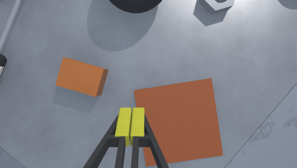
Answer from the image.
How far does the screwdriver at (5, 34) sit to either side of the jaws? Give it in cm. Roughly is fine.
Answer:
14 cm left
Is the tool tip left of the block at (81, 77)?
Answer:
Nope
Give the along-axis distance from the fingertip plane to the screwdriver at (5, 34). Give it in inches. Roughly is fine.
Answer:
4 in
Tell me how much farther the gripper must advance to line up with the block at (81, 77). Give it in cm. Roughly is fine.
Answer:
8 cm
